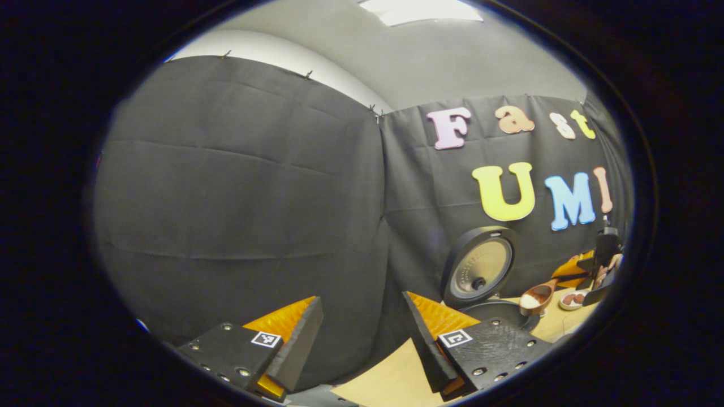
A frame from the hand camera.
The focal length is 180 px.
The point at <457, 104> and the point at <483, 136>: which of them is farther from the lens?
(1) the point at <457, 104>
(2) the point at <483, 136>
(1) the point at <457, 104>
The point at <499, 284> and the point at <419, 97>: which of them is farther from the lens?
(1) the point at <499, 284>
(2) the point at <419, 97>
(2) the point at <419, 97>
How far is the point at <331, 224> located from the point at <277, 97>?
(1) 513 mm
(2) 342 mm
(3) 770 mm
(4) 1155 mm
(3) 770 mm
